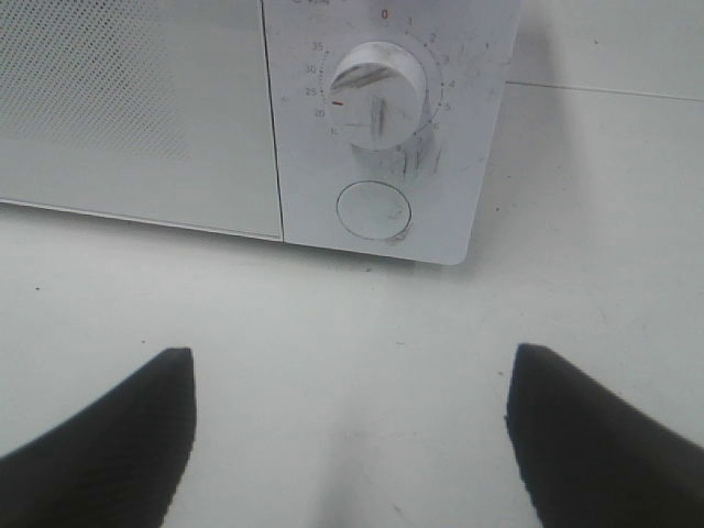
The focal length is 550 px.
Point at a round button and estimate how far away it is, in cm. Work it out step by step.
Pixel: (375, 209)
Endpoints: (337, 211), (409, 211)
Size in pixels = 409 - 337 = 72 px
Real size ≈ 3.5 cm
Distance from the camera = focal length × real size / size in pixels = 550 × 3.5 / 72 = 26.7 cm
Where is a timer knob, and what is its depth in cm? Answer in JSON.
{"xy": [380, 94], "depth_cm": 20.1}
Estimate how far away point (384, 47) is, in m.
0.20
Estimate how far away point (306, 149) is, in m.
0.24
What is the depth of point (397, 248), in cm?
27.2
